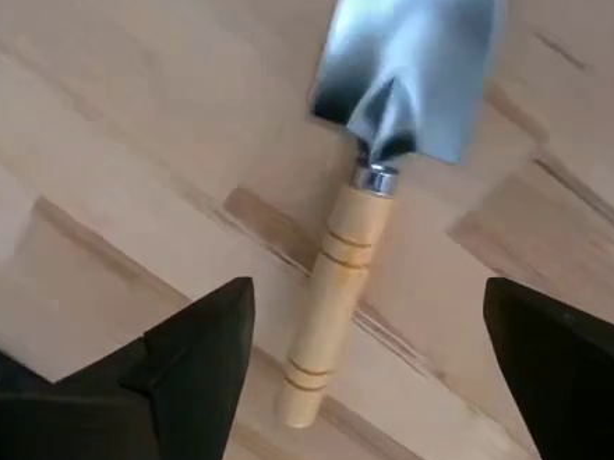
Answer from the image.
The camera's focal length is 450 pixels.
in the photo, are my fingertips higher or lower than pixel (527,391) higher
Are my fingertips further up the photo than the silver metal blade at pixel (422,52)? no
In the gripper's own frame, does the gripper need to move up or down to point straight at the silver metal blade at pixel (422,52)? up
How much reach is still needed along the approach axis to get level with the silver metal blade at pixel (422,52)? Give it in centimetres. about 3.4 centimetres
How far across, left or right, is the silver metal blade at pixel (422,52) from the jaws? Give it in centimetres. right: 1.3 centimetres
